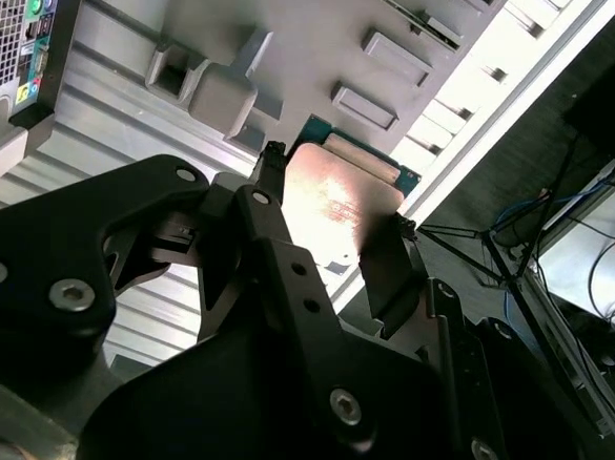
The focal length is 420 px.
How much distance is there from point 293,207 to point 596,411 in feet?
4.010

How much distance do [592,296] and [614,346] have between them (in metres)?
0.441

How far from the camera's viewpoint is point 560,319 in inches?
45.71

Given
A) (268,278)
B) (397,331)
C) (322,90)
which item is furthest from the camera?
(322,90)

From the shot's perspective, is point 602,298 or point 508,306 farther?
point 508,306

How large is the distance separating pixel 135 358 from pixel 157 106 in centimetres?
37.4

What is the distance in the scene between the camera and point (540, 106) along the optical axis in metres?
1.188

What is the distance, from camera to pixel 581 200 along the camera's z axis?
3.739 feet

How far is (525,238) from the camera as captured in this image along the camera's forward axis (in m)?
1.418

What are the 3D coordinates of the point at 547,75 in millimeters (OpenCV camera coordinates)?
(198, -128, 345)

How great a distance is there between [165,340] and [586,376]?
3.525 feet

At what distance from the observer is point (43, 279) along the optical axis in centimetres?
6.2

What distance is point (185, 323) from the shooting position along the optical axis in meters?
0.530

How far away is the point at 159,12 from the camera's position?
32.1 centimetres

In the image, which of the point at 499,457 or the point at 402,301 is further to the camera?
the point at 402,301

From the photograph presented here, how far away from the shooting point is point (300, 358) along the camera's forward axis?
6.6 centimetres

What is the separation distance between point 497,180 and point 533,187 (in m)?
0.125

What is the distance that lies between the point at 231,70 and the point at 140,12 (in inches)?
6.41

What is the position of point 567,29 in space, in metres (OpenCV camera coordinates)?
(0.203, -0.157, 0.326)

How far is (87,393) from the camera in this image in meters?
0.059

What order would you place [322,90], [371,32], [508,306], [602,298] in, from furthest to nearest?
[508,306]
[602,298]
[322,90]
[371,32]

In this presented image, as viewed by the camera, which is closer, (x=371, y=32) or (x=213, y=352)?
(x=213, y=352)

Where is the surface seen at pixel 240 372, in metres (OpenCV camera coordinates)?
(-0.011, 0.024, 0.069)
